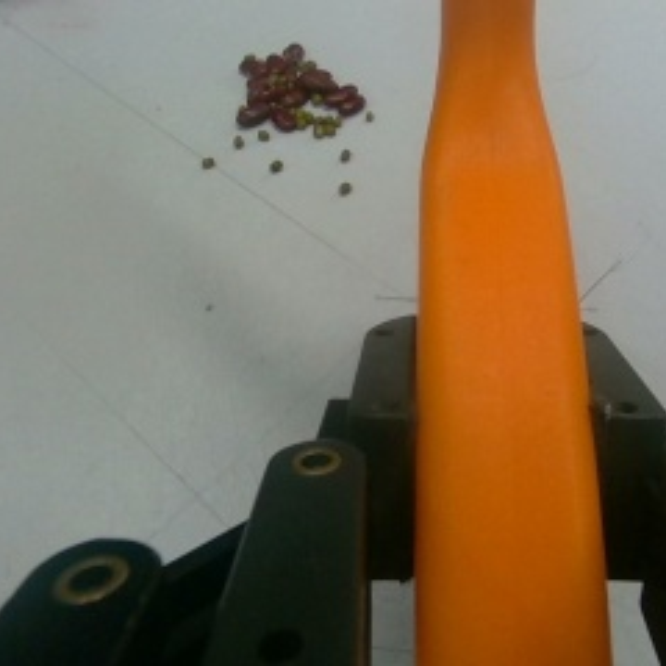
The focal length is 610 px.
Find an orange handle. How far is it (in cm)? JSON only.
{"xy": [511, 589], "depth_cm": 6.9}
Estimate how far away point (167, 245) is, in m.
0.224
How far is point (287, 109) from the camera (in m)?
0.264
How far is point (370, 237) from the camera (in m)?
0.227
